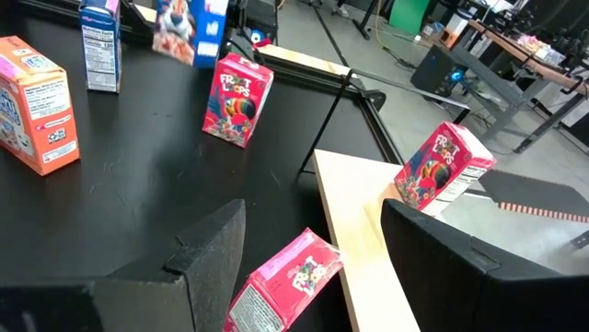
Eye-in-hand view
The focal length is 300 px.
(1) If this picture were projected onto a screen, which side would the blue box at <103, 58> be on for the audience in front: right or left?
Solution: left
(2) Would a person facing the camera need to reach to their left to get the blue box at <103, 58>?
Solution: no
